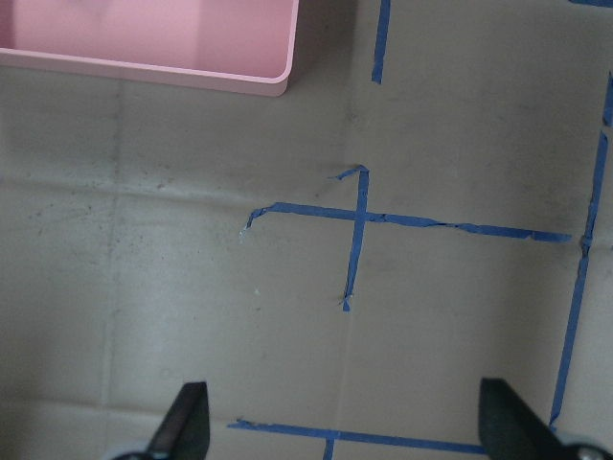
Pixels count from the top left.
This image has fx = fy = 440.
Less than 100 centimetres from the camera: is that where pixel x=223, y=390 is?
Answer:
yes
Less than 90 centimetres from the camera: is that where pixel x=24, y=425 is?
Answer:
yes
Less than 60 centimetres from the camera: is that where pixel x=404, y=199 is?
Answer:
yes
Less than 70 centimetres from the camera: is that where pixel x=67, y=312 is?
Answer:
yes
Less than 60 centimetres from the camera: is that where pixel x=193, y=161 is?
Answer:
yes
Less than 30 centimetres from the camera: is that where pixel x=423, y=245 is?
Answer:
no
